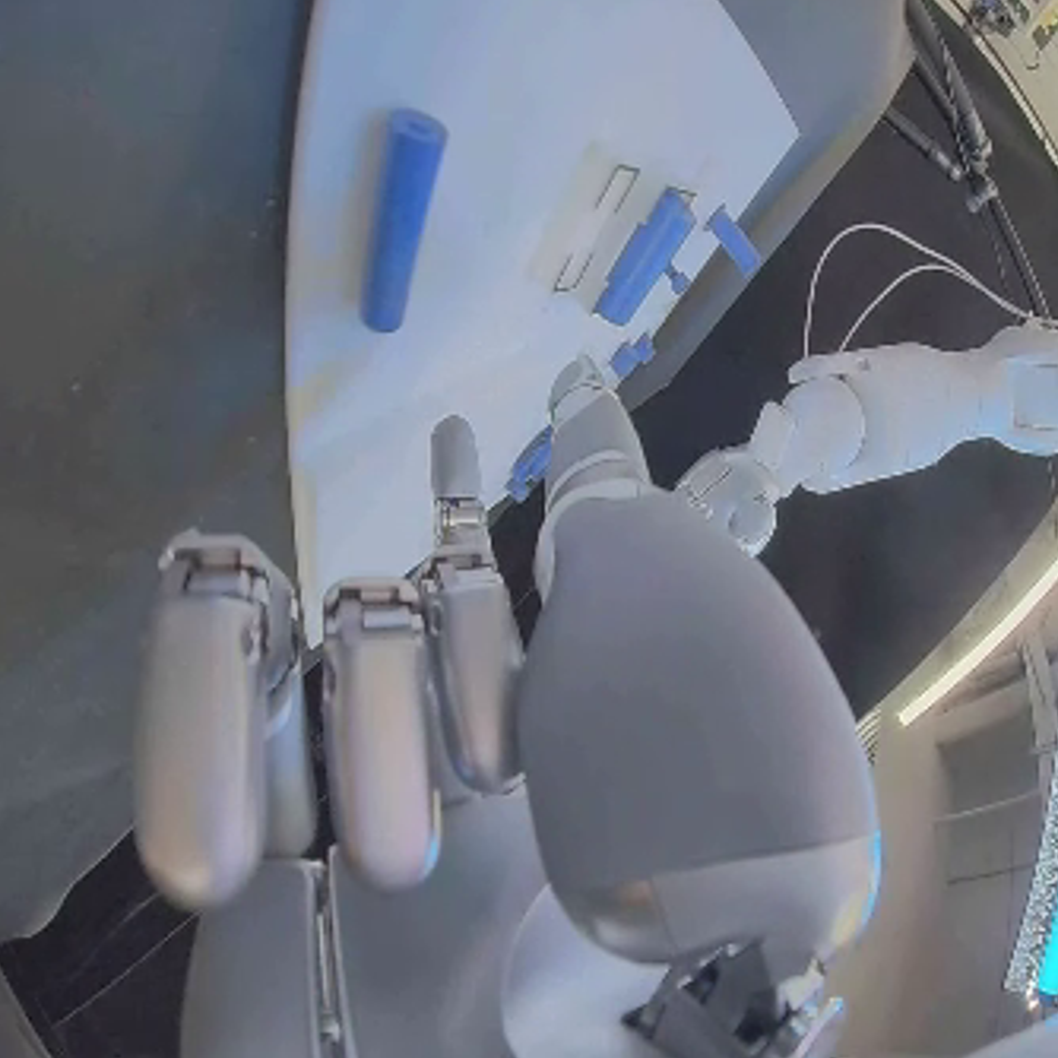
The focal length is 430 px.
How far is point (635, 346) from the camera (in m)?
0.353
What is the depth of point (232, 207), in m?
0.067
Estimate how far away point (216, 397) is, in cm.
10.0
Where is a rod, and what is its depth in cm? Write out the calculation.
Location: (400, 220)
Edge pixels: (383, 332), (419, 113)
Size in pixels = √((419 − 383)² + (332 − 113)²) = 222 px
True size ≈ 4.9 cm
Depth = focal length × true size ÷ size in pixels = 430 × 4.9 ÷ 222 = 9.5 cm
